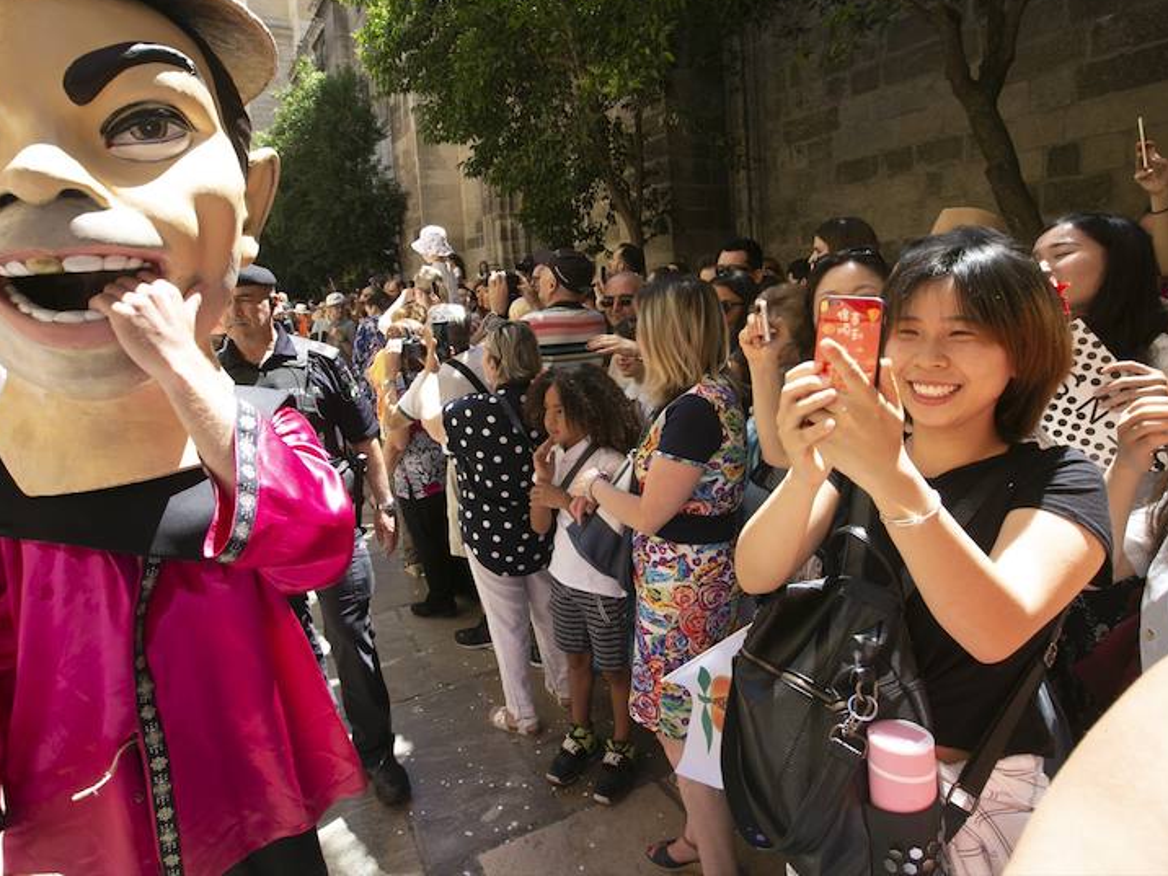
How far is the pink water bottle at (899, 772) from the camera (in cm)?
105.5
